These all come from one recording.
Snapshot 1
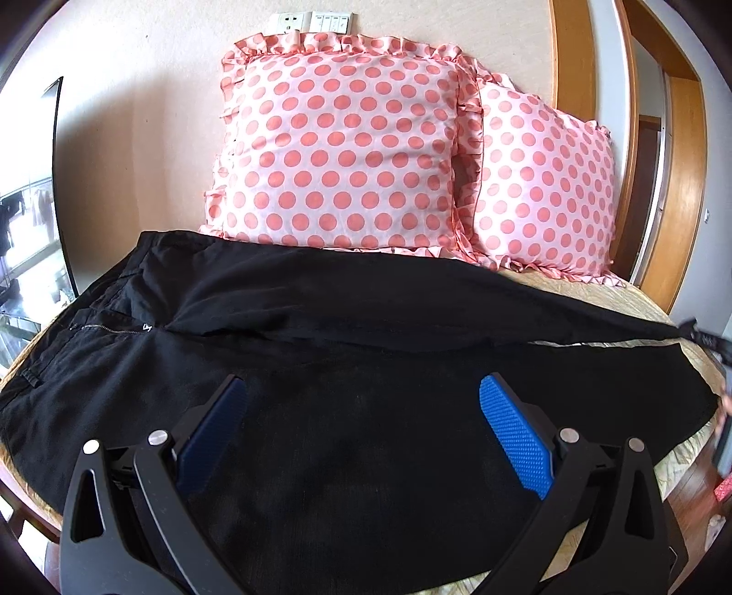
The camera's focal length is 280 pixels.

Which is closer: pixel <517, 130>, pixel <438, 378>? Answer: Pixel <438, 378>
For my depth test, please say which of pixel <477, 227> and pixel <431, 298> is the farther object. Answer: Pixel <477, 227>
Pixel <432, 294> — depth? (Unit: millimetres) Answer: 335mm
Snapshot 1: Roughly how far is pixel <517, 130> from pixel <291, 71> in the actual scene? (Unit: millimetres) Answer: 436mm
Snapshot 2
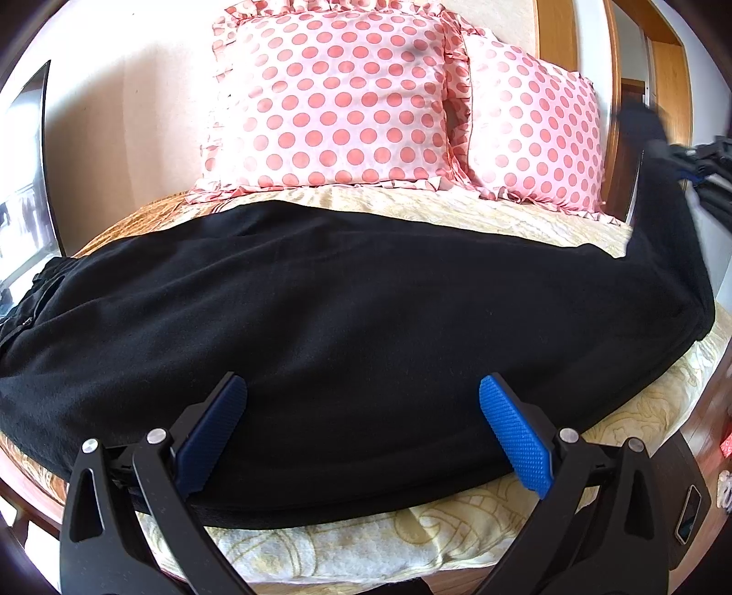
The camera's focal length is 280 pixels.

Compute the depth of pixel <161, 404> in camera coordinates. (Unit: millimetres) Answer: 94mm
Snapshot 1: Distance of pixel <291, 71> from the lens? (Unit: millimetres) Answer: 370mm
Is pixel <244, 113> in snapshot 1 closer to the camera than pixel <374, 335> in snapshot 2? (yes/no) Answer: No
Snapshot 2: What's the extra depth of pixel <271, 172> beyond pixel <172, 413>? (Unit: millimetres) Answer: 325mm
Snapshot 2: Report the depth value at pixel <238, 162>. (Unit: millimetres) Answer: 408mm
